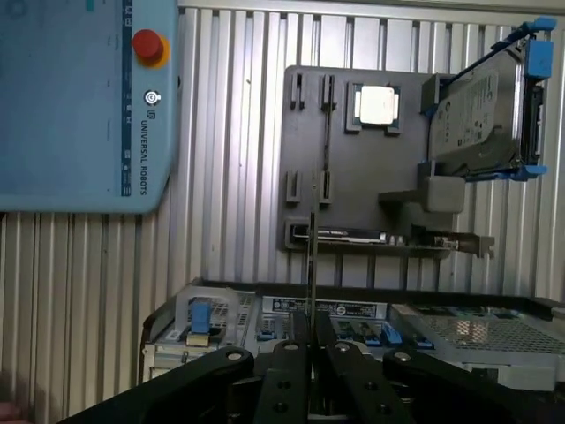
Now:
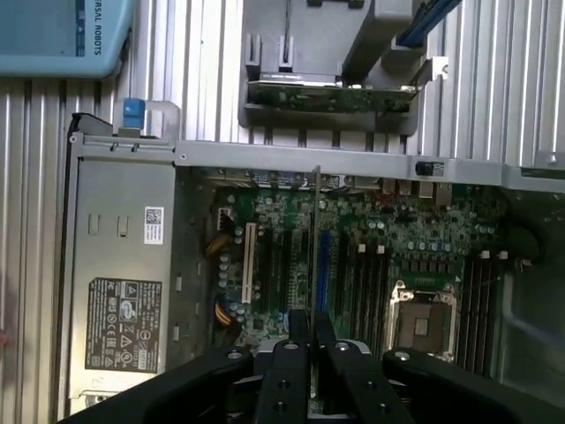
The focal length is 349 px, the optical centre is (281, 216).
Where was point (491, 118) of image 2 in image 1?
[522, 241]
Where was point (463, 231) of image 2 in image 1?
hidden
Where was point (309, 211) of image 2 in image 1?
hidden
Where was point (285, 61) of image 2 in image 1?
[325, 197]
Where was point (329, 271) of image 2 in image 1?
hidden
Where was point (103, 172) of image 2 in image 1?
hidden
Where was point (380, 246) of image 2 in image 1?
hidden
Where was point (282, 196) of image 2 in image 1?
hidden
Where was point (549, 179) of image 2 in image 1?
out of view
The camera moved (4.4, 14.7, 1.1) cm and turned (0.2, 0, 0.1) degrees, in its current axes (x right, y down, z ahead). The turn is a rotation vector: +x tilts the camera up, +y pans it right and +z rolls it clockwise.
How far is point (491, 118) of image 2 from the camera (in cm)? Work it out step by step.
In image 1: (522, 241)
Lens distortion: small
With the camera's turn undone = (522, 241) rotated by (-0.2, 0, -0.1) degrees = (522, 242)
Shift in y = 242 - 118 = 124 px
Pixels from centre = 242 - 216 = 26 px
Depth = (focal length · move down - pixels from centre · move ahead) / shift = (349 · 14.7 - 26 · 1.1) / 124 = (5130.3 - 28.6) / 124 = 5101.7 / 124 = 41.1 cm
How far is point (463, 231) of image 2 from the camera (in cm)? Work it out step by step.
In image 1: hidden, so can't triangulate
Depth ≈ 38.6 cm
